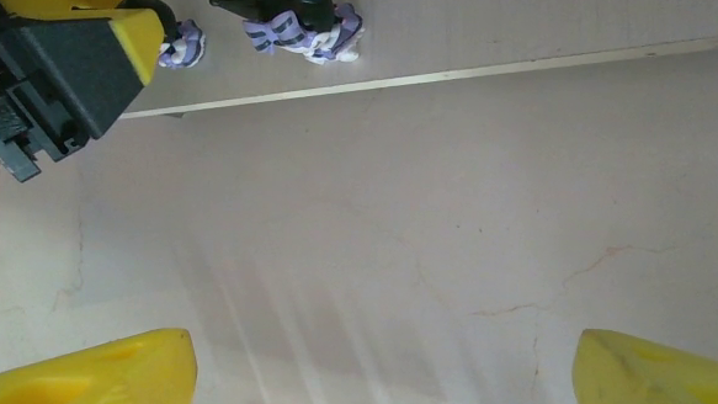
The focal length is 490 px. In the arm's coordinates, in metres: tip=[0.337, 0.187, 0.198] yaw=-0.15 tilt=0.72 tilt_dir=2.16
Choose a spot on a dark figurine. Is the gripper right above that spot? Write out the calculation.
Dark figurine: at (294, 17)
Going straight down, the gripper lands at: (563, 259)
Offset right in the image ≈ -0.084 m
Offset up in the image ≈ 0.106 m
Image right, in the arm's axes = (cos(yaw), sin(yaw)) = (cos(-0.15), sin(-0.15)) = (0.989, -0.149)
Image up, in the arm's axes = (-sin(yaw), cos(yaw)) = (0.149, 0.989)
Move = offset right × image right + offset up × image up = -0.084 × (0.989, -0.149) + 0.106 × (0.149, 0.989) = (-0.067, 0.117) m
New position = tip + move = (0.337, 0.187) + (-0.067, 0.117) = (0.270, 0.304) m
Distance to move = √((-0.067)² + 0.117²) = 0.135 m
Lined up (within 0.02 m)? 0.135 ≥ 0.02, so no
